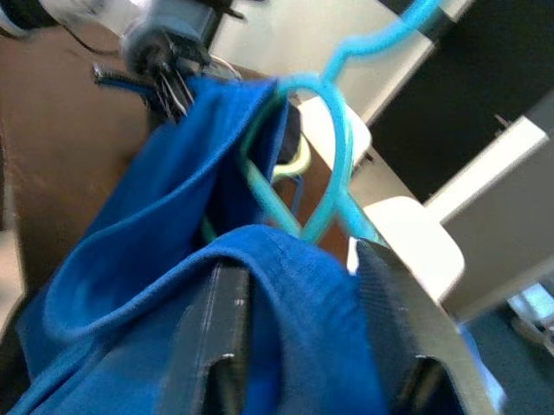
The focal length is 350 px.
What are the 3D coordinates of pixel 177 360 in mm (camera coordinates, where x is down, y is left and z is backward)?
(32, 20, -69)

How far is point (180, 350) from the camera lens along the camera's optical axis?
2.79 inches

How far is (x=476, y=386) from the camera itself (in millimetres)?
63

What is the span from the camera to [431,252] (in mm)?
870

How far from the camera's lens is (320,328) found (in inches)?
3.58

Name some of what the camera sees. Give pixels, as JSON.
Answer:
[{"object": "hanger", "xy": [333, 130]}]

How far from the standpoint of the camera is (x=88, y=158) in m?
0.511

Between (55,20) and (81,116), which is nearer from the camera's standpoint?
(55,20)

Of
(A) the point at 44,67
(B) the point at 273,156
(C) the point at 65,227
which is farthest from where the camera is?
(A) the point at 44,67

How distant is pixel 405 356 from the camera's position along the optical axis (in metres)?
0.070

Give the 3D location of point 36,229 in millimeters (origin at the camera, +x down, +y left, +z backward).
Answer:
(31, 280, -404)

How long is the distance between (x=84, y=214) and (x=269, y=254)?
1.399 ft

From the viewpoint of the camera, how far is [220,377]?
6.8cm

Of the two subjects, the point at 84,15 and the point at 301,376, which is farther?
the point at 84,15

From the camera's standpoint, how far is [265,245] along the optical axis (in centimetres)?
10.3

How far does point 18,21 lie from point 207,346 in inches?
15.23

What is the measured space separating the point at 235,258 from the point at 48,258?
38.8 centimetres

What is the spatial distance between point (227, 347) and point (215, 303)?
0.038ft
